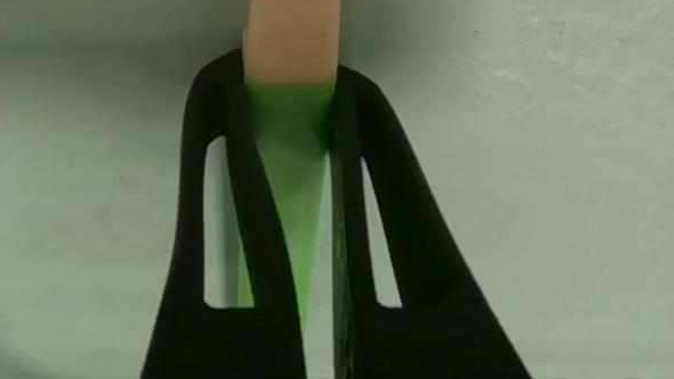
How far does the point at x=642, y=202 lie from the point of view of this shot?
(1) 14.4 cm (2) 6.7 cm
1
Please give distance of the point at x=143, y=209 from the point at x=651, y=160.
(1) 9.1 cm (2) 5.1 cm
1
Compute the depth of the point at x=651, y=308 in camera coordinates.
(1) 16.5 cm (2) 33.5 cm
1
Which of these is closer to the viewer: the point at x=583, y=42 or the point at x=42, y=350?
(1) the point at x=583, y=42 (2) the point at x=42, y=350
1
